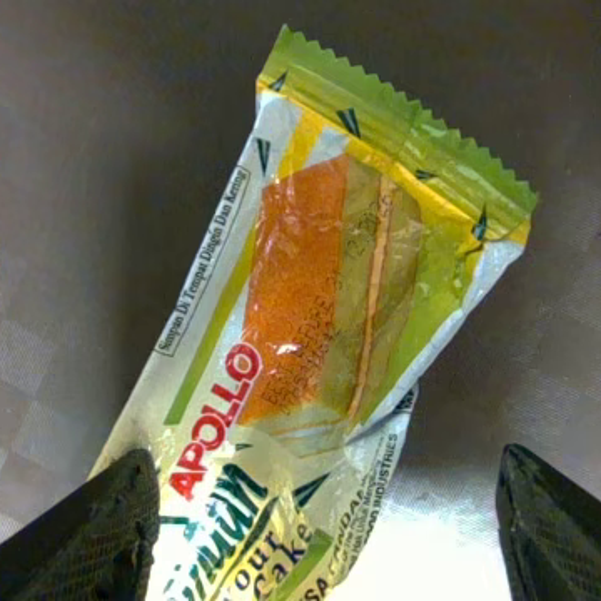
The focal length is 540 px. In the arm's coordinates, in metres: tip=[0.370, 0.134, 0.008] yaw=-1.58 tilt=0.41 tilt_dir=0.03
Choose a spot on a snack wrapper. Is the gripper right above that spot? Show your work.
Snack wrapper: at (368, 231)
Where the gripper would land: (316, 497)
Error right in the picture ~ 0.009 m
Error up in the picture ~ 0.045 m
Picture right, in the arm's axes = (cos(yaw), sin(yaw)) = (cos(-1.58), sin(-1.58)) = (-0.009, -1.000)
Picture up, in the arm's axes = (-sin(yaw), cos(yaw)) = (1.000, -0.009)
Move = error right * picture right + error up * picture up = 0.009 * (-0.009, -1.000) + 0.045 * (1.000, -0.009) = (0.045, -0.009) m
New position = tip + move = (0.370, 0.134) + (0.045, -0.009) = (0.415, 0.125) m
Length of the move = sqrt(0.045**2 + (-0.009)**2) = 0.046 m
Lined up (within 0.02 m)? 0.046 >= 0.02, so no
